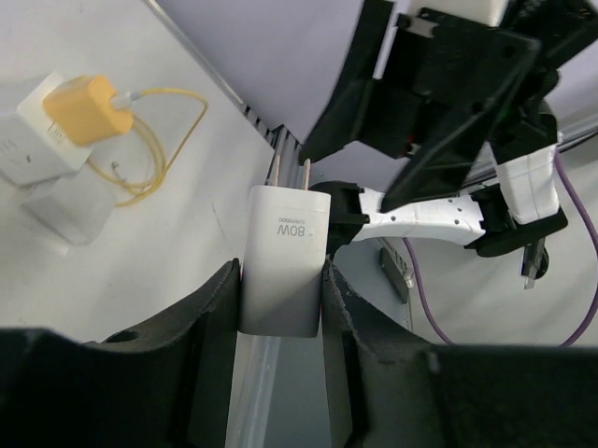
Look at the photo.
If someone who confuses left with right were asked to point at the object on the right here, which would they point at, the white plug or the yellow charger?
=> The yellow charger.
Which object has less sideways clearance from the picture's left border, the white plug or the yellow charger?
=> The yellow charger.
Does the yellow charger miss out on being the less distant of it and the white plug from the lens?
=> Yes.
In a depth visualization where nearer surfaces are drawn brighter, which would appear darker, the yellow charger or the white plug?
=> The yellow charger.
